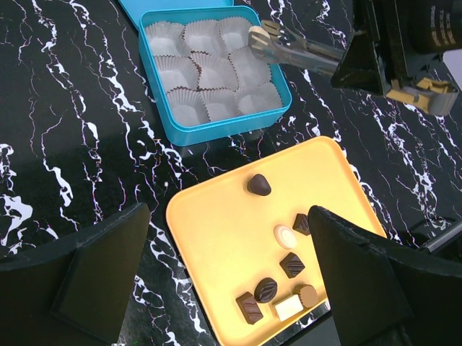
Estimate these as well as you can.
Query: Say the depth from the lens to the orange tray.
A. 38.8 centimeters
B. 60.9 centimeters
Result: A
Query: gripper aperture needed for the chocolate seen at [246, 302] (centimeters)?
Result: 2.2 centimeters
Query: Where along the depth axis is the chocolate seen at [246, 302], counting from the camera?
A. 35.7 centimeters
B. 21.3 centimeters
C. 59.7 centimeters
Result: A
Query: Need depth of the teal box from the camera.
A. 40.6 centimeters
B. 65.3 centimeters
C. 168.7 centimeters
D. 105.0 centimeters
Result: A
